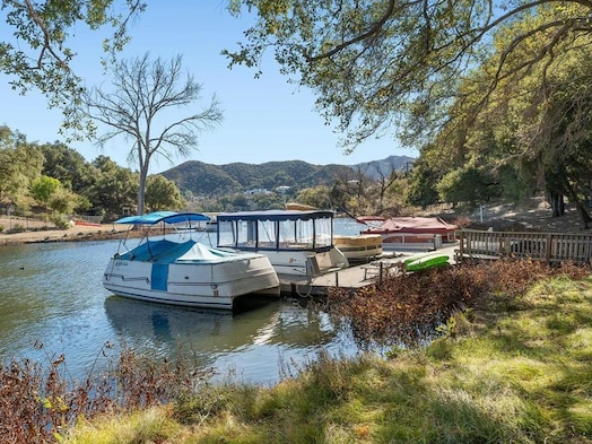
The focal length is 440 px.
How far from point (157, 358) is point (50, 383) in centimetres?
399

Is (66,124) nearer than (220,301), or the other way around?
(66,124)

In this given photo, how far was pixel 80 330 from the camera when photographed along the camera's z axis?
465 inches

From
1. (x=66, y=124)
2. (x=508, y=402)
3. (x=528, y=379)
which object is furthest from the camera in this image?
(x=66, y=124)

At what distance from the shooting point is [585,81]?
13529 mm

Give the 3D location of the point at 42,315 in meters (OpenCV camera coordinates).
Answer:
(-7.93, 2.93, 13.20)

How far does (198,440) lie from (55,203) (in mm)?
56654

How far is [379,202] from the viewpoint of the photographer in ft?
227

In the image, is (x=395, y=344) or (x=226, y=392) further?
(x=395, y=344)

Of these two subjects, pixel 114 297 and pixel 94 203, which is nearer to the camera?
pixel 114 297

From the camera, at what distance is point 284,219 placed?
1668 centimetres

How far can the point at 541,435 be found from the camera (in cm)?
350

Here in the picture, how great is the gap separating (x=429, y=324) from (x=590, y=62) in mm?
9456

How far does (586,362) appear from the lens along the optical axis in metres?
5.16

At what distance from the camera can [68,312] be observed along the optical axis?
13.8 metres

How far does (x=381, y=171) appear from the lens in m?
71.9

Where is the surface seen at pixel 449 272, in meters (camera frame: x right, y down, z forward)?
(4.50, 1.51, 13.20)

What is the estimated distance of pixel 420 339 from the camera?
8979 millimetres

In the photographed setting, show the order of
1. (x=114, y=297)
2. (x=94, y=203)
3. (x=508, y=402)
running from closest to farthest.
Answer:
(x=508, y=402) < (x=114, y=297) < (x=94, y=203)

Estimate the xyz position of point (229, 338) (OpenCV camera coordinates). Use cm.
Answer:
(-169, 296, 1103)

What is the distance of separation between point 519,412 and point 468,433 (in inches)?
23.6

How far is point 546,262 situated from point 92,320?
1370cm

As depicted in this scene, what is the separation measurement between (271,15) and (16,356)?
9151 millimetres
